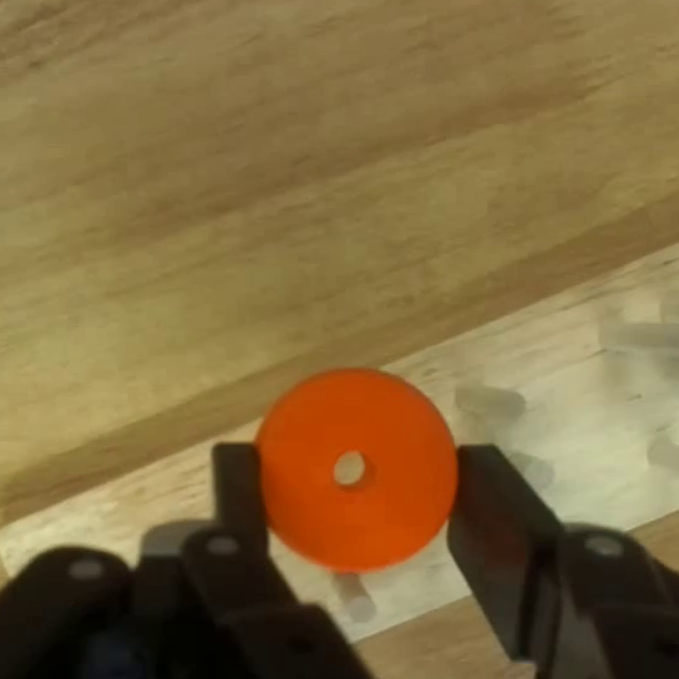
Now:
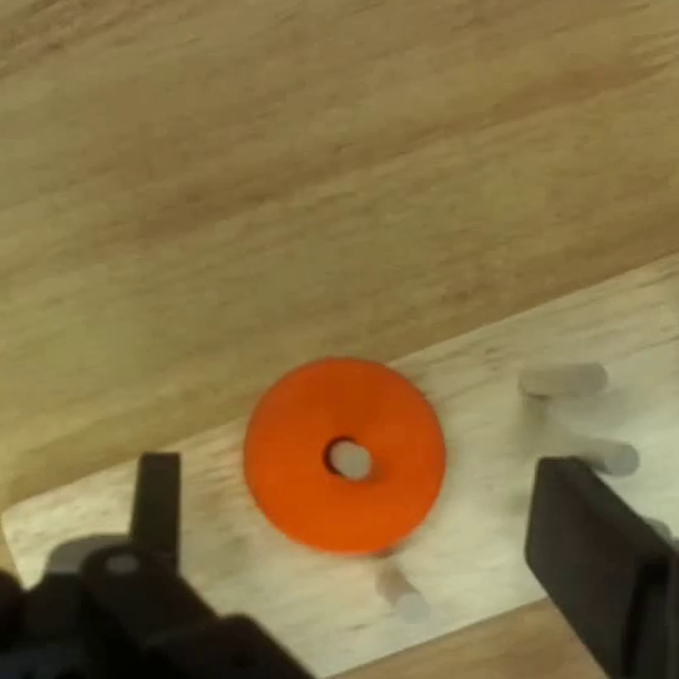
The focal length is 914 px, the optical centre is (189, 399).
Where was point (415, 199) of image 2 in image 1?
[367, 210]
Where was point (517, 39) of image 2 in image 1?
[463, 61]
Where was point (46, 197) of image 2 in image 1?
[29, 205]
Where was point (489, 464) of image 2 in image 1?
hidden
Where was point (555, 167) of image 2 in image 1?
[495, 181]
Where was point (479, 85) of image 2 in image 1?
[427, 104]
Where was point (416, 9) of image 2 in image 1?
[371, 32]
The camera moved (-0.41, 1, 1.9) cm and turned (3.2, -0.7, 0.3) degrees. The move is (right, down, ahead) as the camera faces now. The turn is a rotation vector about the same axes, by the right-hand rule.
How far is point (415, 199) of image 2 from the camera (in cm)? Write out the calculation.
In image 1: (367, 210)
Lens distortion: small
Without the rotation = (367, 210) rotated by (-3.2, 0.7, -0.3) degrees = (376, 261)
Disparity in y = 261 - 199 = 62 px
Pixels from centre = 261 - 399 = -138 px
Depth = (focal length · move down - pixels from centre · move ahead) / disparity = (914 · 1 - (-138) · 1.9) / 62 = (914 - (-262.2)) / 62 = 1176.2 / 62 = 19.0 cm
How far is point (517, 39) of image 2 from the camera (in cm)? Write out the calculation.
In image 1: (463, 61)
Lens distortion: small
Without the rotation = (463, 61) rotated by (-3.2, 0.7, -0.3) degrees = (468, 115)
Disparity in y = 115 - 39 = 76 px
Pixels from centre = 115 - 399 = -284 px
Depth = (focal length · move down - pixels from centre · move ahead) / disparity = (914 · 1 - (-284) · 1.9) / 76 = (914 - (-539.6)) / 76 = 1453.6 / 76 = 19.1 cm
